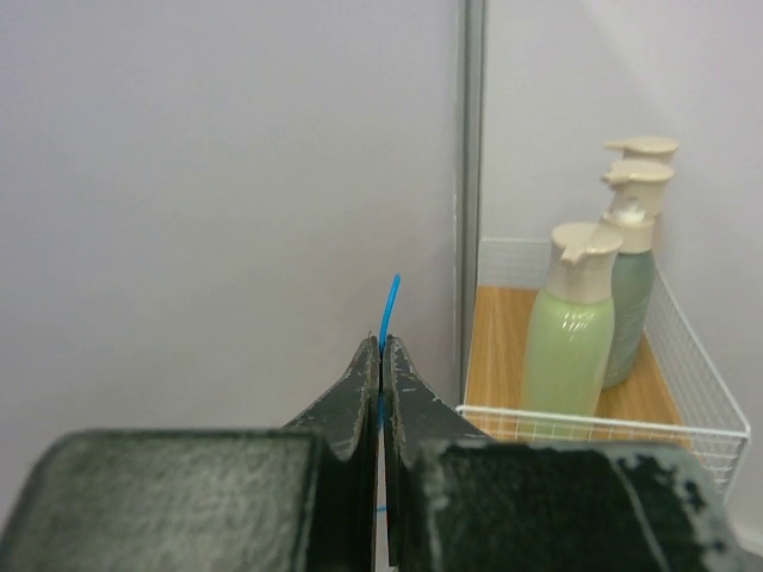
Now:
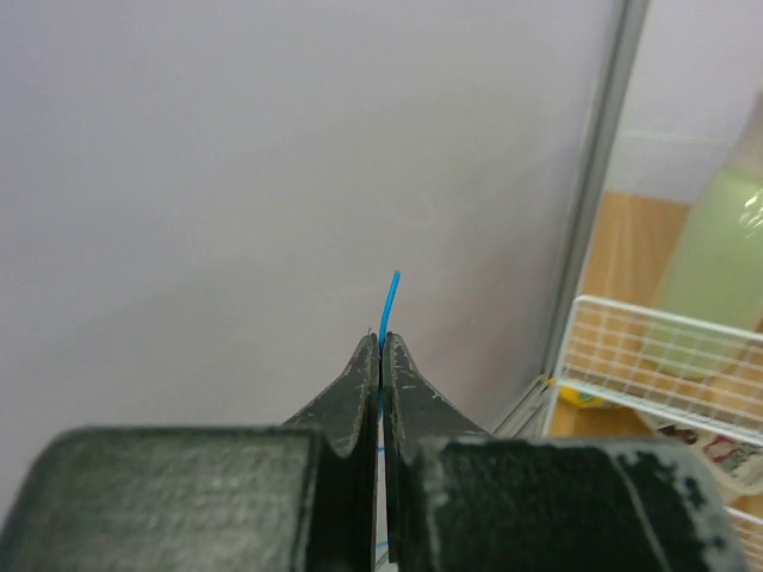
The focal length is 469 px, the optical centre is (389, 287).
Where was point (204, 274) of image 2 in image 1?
hidden
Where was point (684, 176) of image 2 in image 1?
[537, 267]
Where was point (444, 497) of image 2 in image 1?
on the gripper
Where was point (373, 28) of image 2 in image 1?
[258, 203]
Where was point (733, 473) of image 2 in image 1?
hidden
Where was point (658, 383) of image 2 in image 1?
hidden
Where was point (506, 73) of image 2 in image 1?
[377, 208]
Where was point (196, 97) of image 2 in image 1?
[107, 296]
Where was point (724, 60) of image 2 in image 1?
[546, 175]
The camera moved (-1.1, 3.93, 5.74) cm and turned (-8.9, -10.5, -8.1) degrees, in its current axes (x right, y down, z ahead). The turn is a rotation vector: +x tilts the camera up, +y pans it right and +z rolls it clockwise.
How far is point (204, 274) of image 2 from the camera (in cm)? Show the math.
In image 1: hidden, so can't triangulate
Estimated depth ≈ 28.5 cm
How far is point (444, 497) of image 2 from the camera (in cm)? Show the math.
In image 1: it moves with the camera, so can't triangulate
Estimated depth ≈ 3.2 cm
